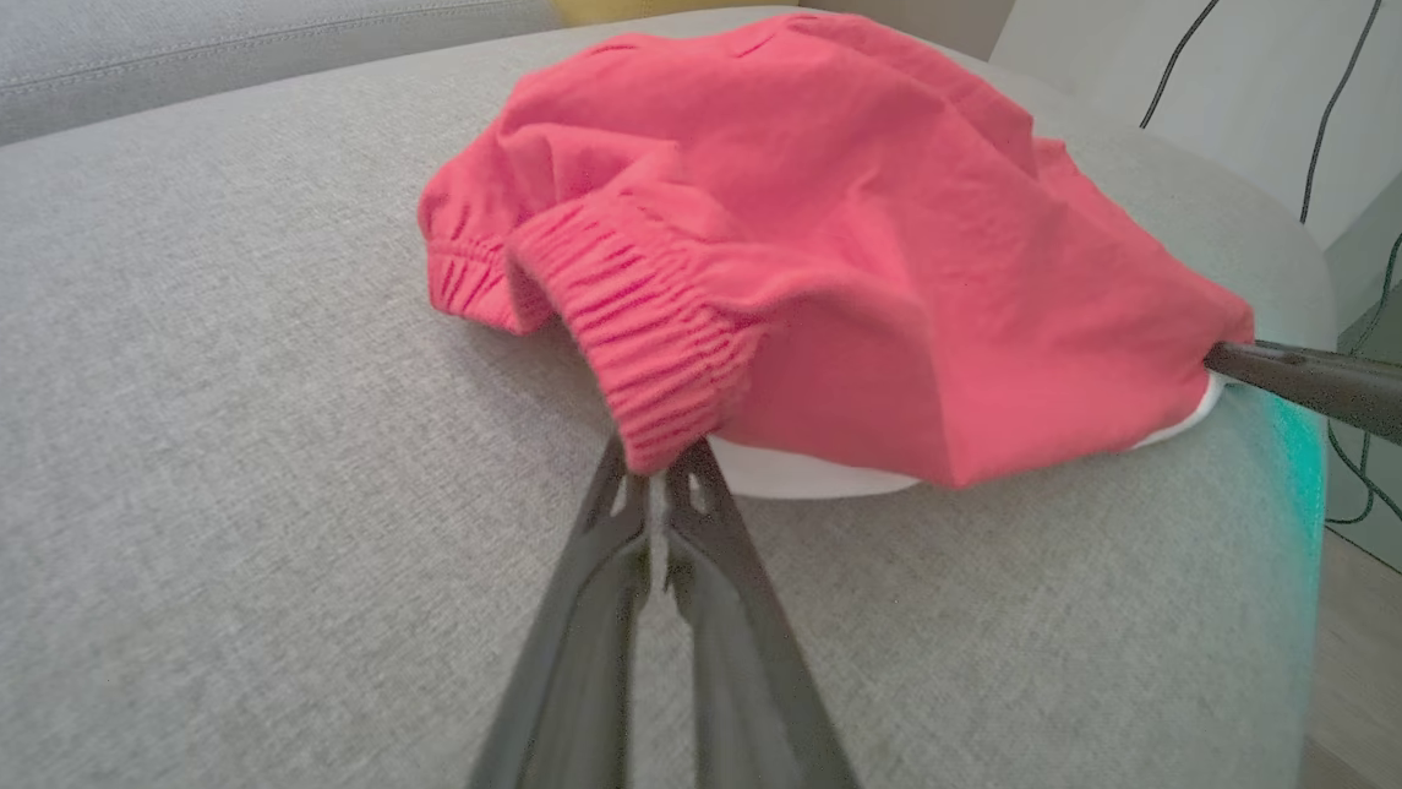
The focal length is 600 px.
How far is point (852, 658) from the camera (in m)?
0.127
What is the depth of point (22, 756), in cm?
9.1
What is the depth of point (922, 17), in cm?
71.5
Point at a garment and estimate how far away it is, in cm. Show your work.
Pixel: (850, 223)
Endpoints: (556, 64), (1042, 466)
Size in pixels = sqrt((1042 - 556)^2 + (466 - 64)^2) = 631 px
True size ≈ 16.2 cm
Distance = focal length * true size / size in pixels = 600 * 16.2 / 631 = 15.4 cm
